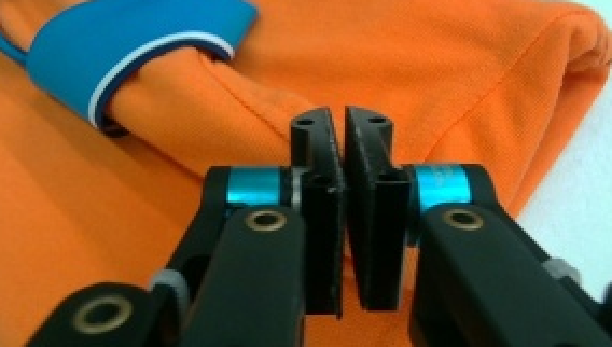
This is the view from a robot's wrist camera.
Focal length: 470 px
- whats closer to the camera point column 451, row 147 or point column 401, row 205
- Point column 401, row 205.
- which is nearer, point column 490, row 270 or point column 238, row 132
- Point column 490, row 270.
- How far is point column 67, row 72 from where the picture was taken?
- About 17.4 cm.
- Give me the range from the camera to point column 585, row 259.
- About 15.6 cm.
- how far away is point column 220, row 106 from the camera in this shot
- About 15.8 cm.
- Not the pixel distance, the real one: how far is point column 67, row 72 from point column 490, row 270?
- About 16.8 cm.
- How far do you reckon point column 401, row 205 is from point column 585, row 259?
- About 10.7 cm.
